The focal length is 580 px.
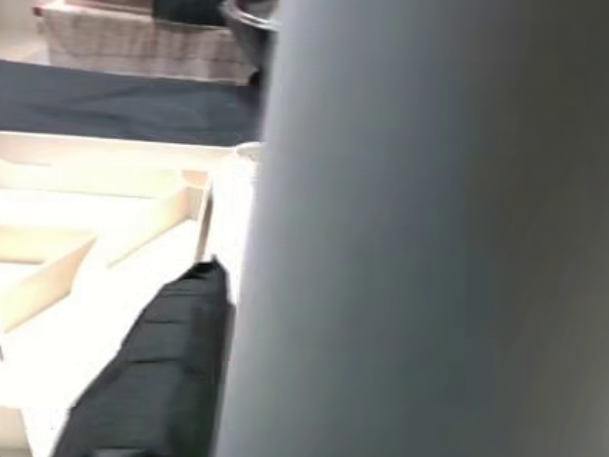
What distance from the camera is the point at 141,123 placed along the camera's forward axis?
654 millimetres

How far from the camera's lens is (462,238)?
4.6cm

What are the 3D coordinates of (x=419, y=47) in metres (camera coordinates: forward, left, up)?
(0.041, -0.008, 0.013)

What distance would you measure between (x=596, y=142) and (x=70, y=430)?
0.059 m

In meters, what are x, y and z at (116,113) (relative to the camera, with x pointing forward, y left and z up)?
(0.674, 0.221, 0.135)

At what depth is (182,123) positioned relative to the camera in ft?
2.186

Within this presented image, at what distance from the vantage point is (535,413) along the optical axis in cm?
5.4

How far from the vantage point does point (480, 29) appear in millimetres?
40

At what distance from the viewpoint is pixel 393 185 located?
0.045 meters

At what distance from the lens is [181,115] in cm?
68.8

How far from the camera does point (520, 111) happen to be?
0.136 feet

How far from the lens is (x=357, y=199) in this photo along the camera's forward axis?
4.6 centimetres

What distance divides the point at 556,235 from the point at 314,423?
2.8 cm

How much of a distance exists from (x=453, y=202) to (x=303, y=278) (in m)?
0.015

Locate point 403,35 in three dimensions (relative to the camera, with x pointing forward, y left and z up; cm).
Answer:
(4.1, -0.7, 1.4)

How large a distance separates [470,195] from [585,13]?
14 millimetres

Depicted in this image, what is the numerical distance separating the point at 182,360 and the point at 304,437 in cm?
2.0
